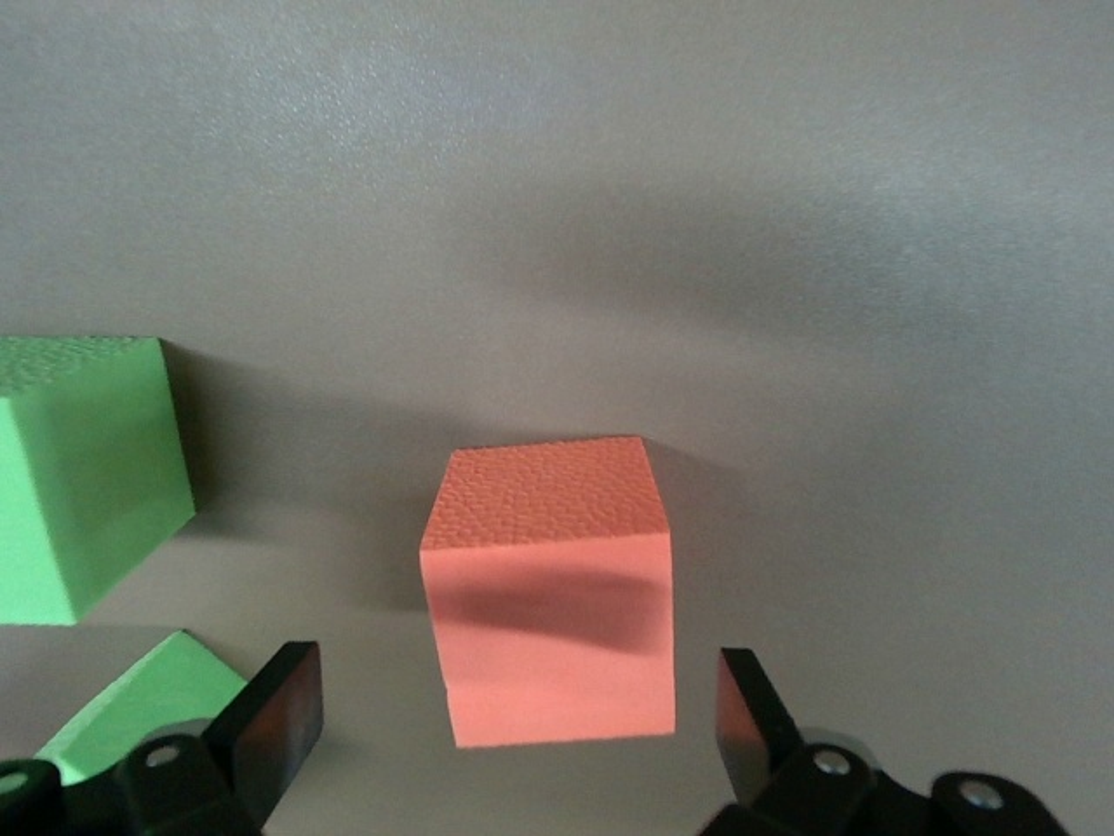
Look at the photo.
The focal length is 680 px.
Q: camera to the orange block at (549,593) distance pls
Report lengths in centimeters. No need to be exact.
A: 16 centimeters
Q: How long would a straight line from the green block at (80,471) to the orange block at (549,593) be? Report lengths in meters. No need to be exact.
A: 0.12 meters
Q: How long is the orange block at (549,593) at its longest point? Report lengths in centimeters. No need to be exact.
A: 9 centimeters
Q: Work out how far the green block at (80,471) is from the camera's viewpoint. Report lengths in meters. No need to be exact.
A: 0.17 meters
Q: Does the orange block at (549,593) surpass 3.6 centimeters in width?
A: yep
